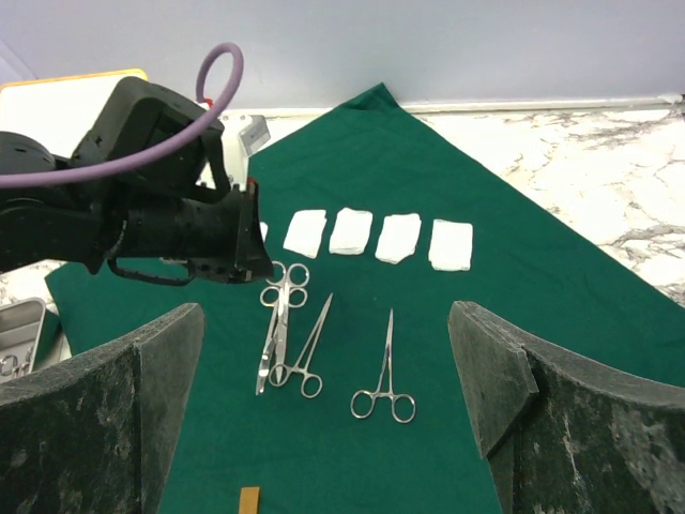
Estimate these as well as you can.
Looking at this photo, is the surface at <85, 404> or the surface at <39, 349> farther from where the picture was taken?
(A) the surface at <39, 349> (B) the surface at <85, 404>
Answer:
A
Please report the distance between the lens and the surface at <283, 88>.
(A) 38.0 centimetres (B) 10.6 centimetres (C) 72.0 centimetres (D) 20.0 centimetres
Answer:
C
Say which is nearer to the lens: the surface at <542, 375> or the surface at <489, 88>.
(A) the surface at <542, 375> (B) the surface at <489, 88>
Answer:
A
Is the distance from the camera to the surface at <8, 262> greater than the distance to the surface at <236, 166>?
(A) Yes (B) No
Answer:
B
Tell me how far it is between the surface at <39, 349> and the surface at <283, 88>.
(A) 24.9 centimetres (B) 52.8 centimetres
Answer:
B
